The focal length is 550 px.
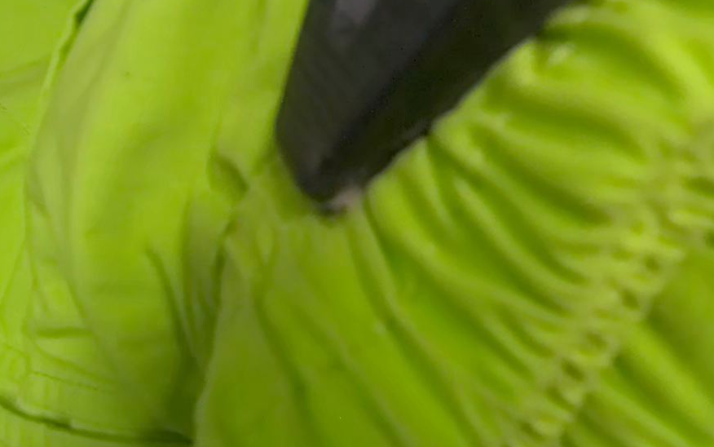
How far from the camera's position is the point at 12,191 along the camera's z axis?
197 millimetres

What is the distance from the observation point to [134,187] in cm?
10.5

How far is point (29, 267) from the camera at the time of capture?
179 millimetres

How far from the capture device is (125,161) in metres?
0.104
